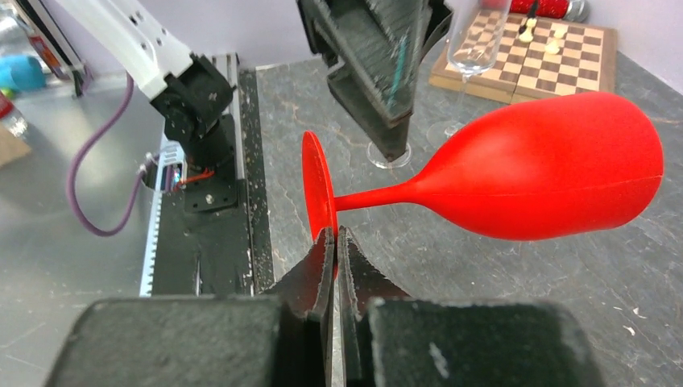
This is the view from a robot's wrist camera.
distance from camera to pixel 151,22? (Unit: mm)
About 387 millimeters.
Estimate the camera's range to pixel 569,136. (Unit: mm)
Approximately 161 millimeters.
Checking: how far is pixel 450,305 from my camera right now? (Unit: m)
Approximately 0.034 meters.
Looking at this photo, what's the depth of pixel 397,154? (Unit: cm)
The camera is 21.6 centimeters from pixel 397,154.
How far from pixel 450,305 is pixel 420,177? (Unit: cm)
About 15.3 centimeters apart.
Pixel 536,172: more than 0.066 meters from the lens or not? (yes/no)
yes
